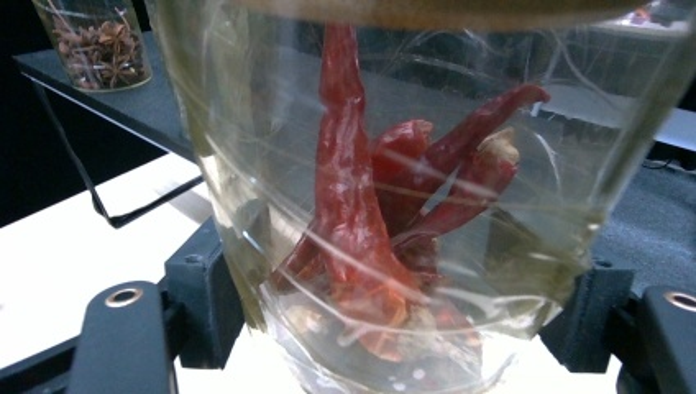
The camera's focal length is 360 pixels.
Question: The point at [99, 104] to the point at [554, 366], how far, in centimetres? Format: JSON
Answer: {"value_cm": 47.2}

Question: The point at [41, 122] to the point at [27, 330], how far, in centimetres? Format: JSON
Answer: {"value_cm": 90.5}

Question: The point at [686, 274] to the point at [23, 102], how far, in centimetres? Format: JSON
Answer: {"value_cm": 215.3}

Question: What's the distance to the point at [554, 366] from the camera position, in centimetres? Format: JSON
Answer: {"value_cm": 34.5}

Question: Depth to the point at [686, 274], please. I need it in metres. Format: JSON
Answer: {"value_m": 1.252}

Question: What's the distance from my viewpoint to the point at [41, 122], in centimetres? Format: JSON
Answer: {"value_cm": 99.9}

